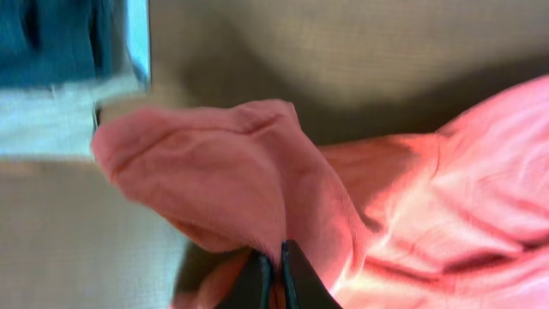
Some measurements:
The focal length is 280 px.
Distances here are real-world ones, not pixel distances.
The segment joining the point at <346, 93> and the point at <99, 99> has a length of 22.8 cm.
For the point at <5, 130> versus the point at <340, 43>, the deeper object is the point at <340, 43>.
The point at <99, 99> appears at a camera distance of 22.7 cm.
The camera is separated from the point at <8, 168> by 22.4 cm.
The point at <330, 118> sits 28.3 cm from the camera.
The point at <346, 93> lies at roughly 28.8 cm from the camera.
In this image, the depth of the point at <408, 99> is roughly 30.3 cm.
